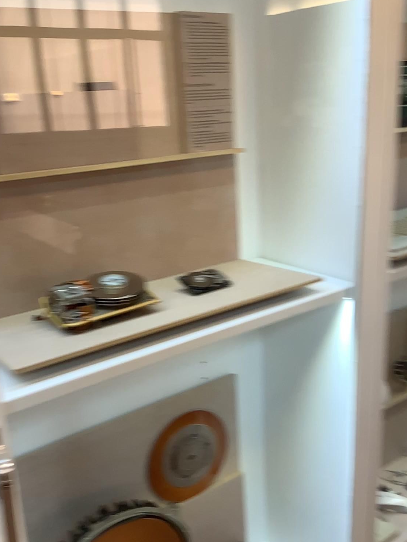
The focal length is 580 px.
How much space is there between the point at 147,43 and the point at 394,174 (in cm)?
95

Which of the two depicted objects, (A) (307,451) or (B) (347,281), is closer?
(B) (347,281)

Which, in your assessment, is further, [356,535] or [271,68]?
[356,535]

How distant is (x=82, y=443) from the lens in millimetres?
1425

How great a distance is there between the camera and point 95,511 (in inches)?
58.5

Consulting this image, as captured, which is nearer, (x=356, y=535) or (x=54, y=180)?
(x=54, y=180)

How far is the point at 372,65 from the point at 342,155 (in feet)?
0.65

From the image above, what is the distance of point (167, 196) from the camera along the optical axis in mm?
1404

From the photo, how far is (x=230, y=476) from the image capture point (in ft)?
5.75

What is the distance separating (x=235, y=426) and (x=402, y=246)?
698 millimetres

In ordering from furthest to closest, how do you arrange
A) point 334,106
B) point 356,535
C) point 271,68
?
point 356,535 > point 271,68 > point 334,106

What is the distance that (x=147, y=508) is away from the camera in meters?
1.43

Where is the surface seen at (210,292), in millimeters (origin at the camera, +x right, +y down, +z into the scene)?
(16, 47, 1275)

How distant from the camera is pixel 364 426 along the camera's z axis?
1.45 m

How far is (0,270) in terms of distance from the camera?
1.19 m

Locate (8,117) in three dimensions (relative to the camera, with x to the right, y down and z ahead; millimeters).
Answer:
(-385, -304, 1151)

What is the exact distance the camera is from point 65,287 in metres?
1.11

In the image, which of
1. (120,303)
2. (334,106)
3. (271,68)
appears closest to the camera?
(120,303)

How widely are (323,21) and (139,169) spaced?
54cm

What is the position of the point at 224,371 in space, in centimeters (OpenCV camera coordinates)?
(6, 29, 166)

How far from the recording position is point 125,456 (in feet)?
5.00

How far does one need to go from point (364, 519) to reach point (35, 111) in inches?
51.5

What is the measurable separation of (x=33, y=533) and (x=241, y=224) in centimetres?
92
